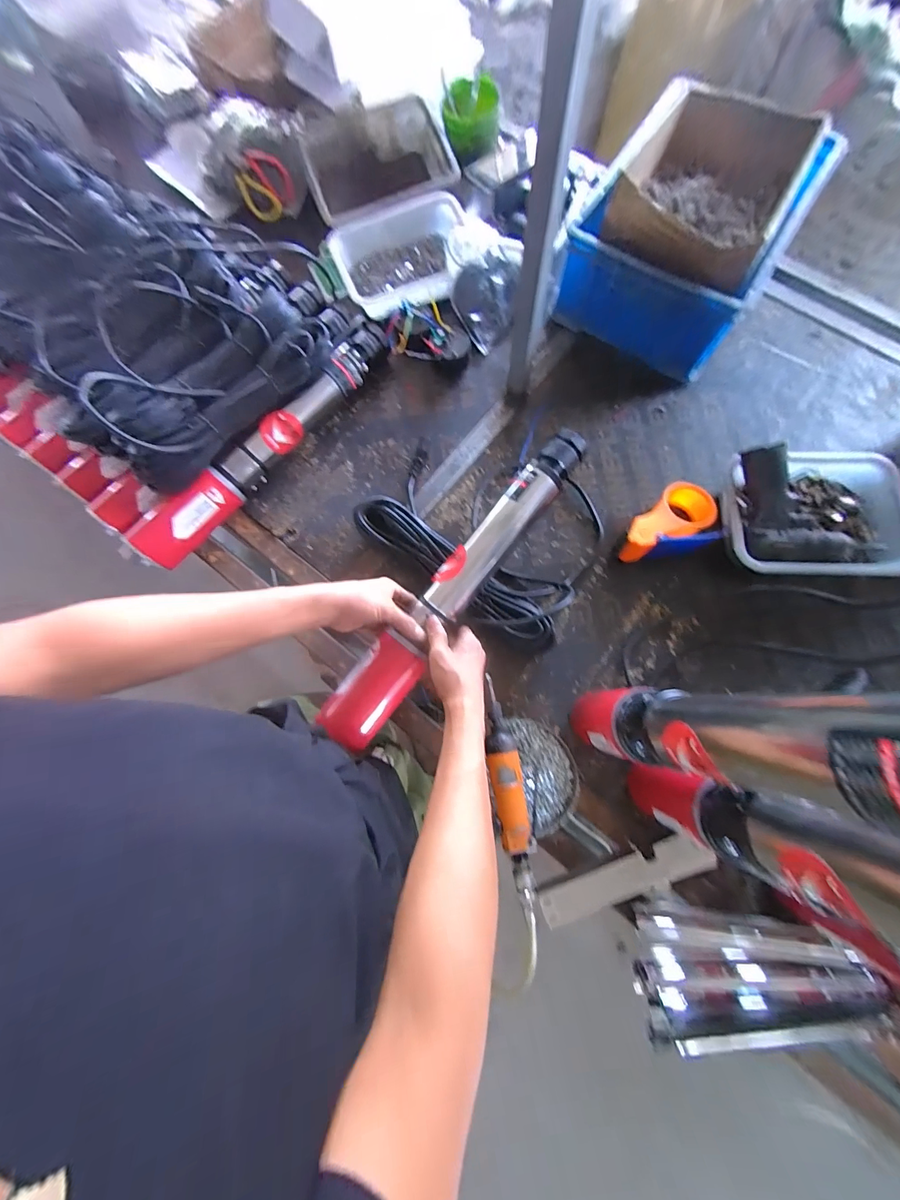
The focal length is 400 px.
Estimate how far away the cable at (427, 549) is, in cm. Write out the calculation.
Opposite edges: (357, 526), (602, 526)
Actual span ~ 37.6 cm
Span in the image = 602 - 357 = 245 px
Depth = focal length * actual span / span in the image = 400 * 37.6 / 245 = 61.4 cm
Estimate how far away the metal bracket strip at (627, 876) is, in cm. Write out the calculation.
Opposite edges: (541, 914), (710, 850)
Actual span ~ 22.7 cm
Span in the image = sqrt((710 - 541)**2 + (914 - 850)**2) = 181 px
Depth = focal length * actual span / span in the image = 400 * 22.7 / 181 = 50.2 cm
